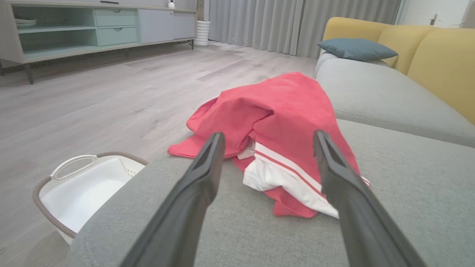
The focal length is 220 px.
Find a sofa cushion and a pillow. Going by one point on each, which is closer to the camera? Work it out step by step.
Sofa cushion: at (377, 98), depth ≈ 78.0 cm
Pillow: at (357, 49), depth ≈ 168.9 cm
Comparison: 78.0 < 168.9
Closer: sofa cushion
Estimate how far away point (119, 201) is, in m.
0.278
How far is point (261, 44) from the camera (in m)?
3.900
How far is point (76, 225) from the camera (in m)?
0.488
